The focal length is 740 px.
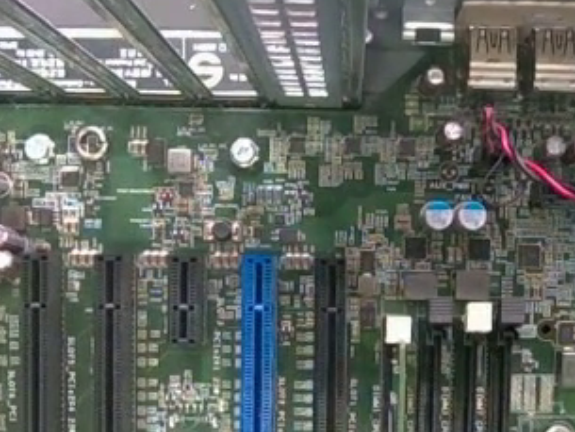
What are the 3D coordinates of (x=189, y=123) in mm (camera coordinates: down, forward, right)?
(-26, 221, -27)

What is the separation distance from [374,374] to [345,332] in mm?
16

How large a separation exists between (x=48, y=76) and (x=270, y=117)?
0.06 m

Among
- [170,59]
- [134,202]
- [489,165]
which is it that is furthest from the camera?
[134,202]

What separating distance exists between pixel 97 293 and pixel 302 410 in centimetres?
6.7

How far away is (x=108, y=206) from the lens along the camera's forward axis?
222 mm

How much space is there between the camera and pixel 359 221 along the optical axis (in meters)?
0.22

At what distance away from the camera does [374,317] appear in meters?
0.21

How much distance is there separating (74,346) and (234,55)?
0.10 meters

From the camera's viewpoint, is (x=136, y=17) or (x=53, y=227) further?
(x=53, y=227)

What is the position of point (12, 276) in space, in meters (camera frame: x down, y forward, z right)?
(0.018, 0.220, -0.077)

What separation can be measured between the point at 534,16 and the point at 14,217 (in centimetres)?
15.3

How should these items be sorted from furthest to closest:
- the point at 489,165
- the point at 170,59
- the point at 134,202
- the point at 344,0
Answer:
the point at 134,202 > the point at 489,165 > the point at 170,59 > the point at 344,0

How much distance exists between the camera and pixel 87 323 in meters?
0.22

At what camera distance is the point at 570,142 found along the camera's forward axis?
8.09 inches

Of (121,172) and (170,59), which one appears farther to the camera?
(121,172)

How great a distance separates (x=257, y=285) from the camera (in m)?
0.21

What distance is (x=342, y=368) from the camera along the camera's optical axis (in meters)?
0.21

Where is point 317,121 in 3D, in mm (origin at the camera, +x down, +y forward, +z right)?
(-27, 218, 9)

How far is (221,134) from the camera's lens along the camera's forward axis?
0.22 meters

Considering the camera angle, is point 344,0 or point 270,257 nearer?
point 344,0

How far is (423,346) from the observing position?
210mm
